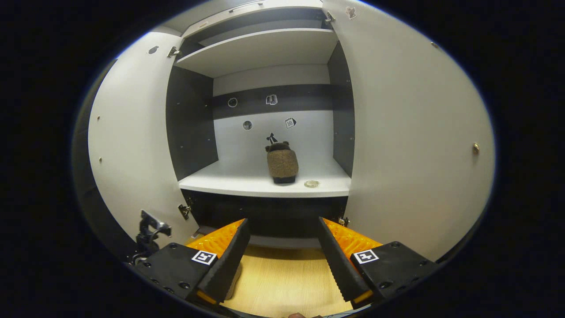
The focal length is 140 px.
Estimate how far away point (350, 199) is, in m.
0.263
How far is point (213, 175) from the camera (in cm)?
40.6
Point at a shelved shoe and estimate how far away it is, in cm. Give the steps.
Position in the image: (282, 164)
Edge pixels: (267, 164), (297, 160)
Size in the image = √((297 - 267)² + (164 - 160)²) = 30 px
Physical size ≈ 6.6 cm
Distance from the camera = focal length · physical size / size in the image = 140 · 6.6 / 30 = 30.8 cm
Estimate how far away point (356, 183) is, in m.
0.243
